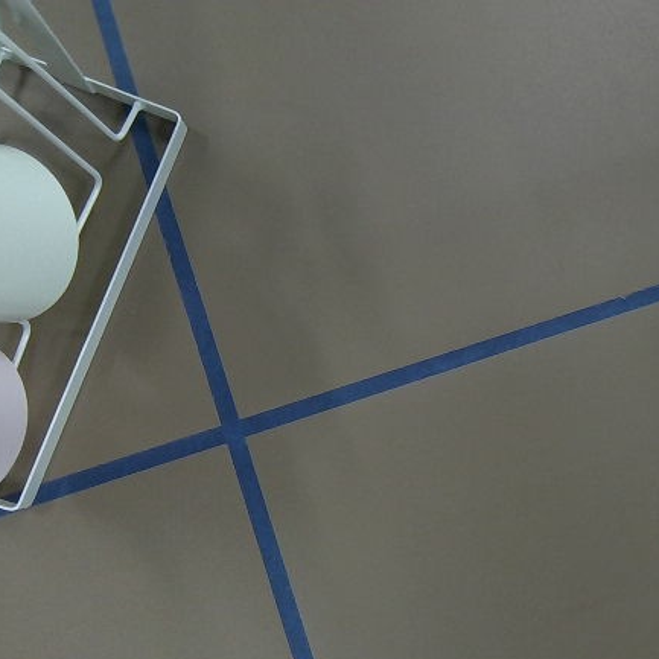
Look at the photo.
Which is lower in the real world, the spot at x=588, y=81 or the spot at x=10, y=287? the spot at x=588, y=81
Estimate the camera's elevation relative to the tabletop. 15.7 inches
